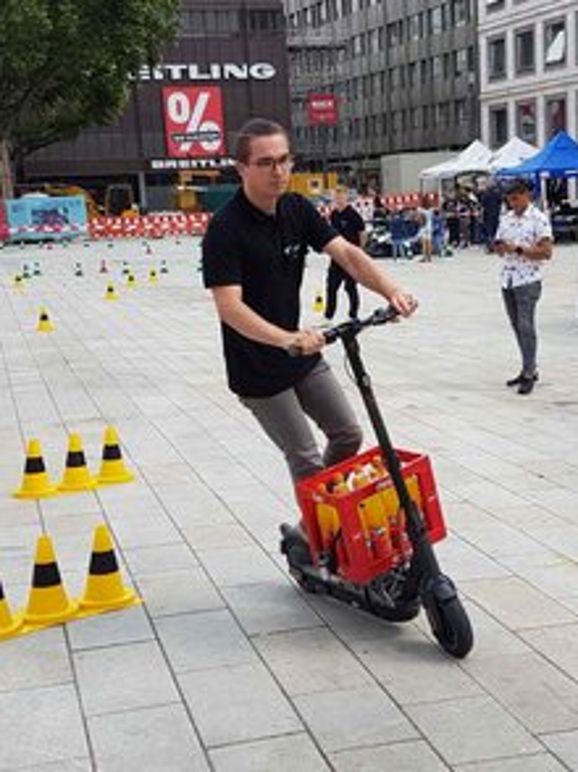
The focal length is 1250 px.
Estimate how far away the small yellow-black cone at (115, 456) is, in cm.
792.2
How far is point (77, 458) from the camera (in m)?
7.672
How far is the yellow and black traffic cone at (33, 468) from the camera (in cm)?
755.3
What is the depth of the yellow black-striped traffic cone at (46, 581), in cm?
525.0
